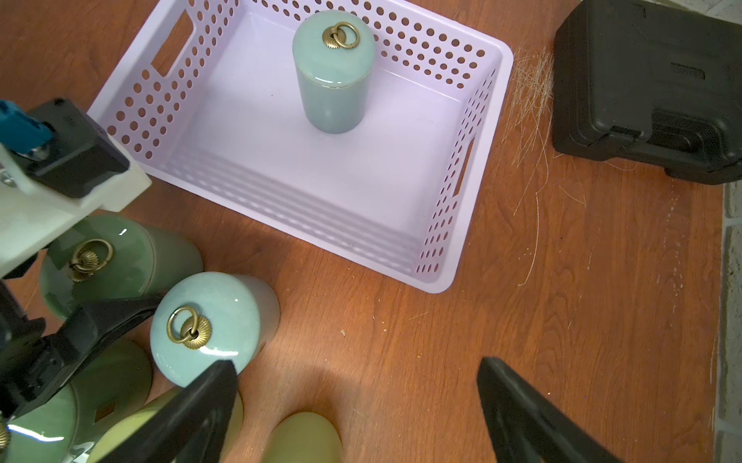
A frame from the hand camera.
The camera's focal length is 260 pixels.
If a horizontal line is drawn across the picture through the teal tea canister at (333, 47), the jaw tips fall below it.
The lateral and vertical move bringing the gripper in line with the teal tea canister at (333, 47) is 25 mm to the left and 119 mm up.
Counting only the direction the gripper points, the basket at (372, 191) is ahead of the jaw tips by 234 mm.
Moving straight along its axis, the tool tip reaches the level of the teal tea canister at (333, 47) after 216 mm.
